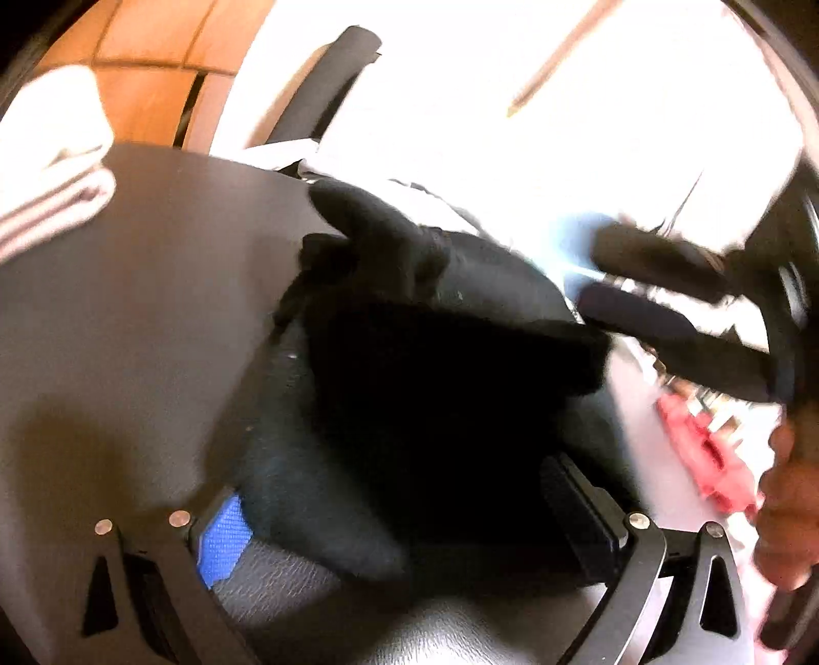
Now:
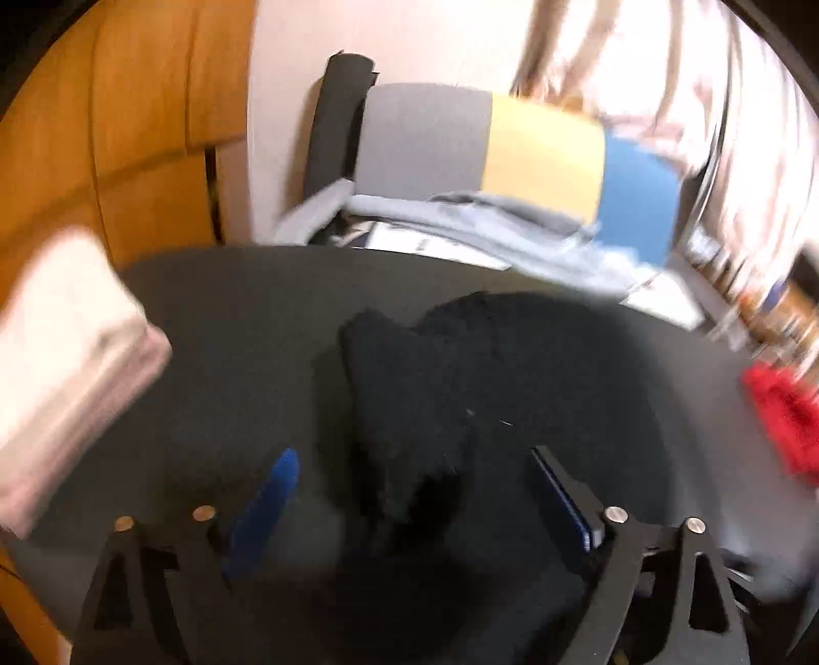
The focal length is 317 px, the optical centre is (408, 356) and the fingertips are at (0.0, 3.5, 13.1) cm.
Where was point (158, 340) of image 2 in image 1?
[105, 181]
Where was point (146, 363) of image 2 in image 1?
[82, 200]
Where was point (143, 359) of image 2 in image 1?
[81, 195]
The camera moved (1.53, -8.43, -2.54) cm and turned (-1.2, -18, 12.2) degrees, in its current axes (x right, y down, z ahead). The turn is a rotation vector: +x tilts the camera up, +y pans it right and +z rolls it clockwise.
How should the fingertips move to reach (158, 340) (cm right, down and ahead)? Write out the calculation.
In image 1: (105, 181)
Lens distortion: too large to triangulate
Depth by eye ~ 23.7 cm
Right of the camera ~ -24.3 cm
Down from the camera ~ -1.6 cm
From the fingertips = (right, down, depth) - fingertips = (-24.3, -1.6, 23.7) - (0.0, 3.5, 13.1) = (-24.3, -5.1, 10.6) cm
Between the fingers? no
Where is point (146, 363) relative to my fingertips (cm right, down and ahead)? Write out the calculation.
In image 1: (82, 200)
Lens distortion: too large to triangulate
Depth by eye ~ 22.4 cm
Right of the camera ~ -25.0 cm
Down from the camera ~ 0.6 cm
From the fingertips = (right, down, depth) - fingertips = (-25.0, 0.6, 22.4) - (0.0, 3.5, 13.1) = (-25.0, -2.9, 9.3) cm
Between the fingers? no
